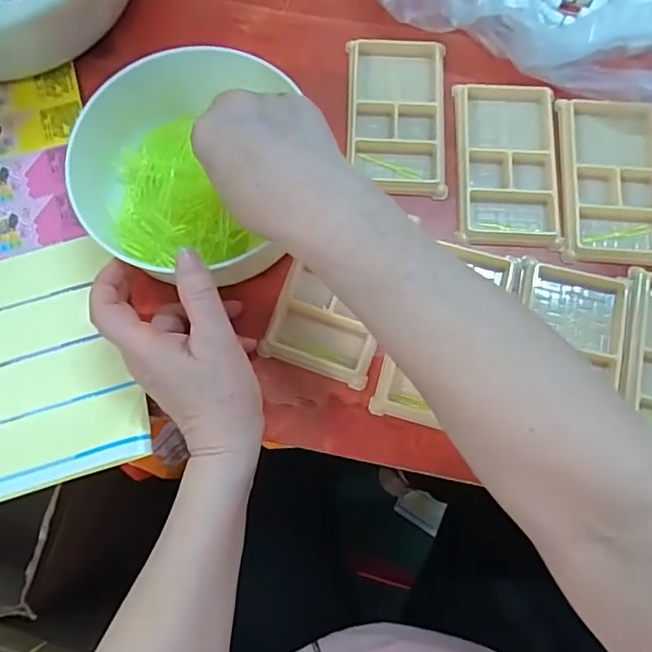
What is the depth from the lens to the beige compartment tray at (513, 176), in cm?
42.3
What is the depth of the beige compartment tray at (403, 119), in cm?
43.6
